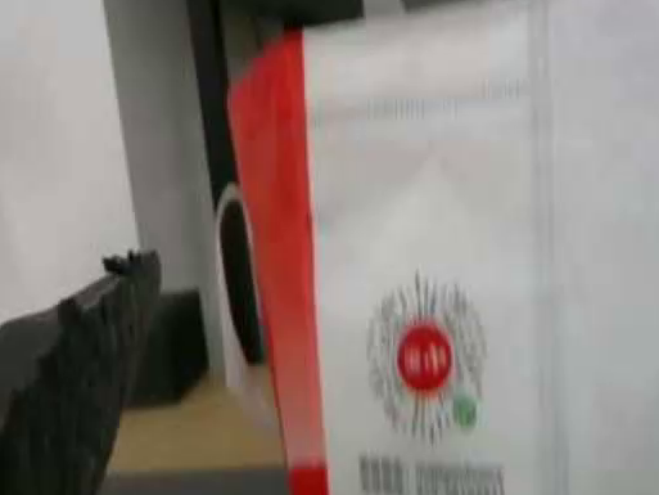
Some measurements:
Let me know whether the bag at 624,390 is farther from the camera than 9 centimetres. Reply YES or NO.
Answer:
YES
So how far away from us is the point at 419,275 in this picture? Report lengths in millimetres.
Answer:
around 222 millimetres
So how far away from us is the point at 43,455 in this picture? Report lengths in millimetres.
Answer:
around 84 millimetres
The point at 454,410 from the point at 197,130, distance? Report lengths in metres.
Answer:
around 0.94 metres
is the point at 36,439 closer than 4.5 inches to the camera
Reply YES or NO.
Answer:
YES
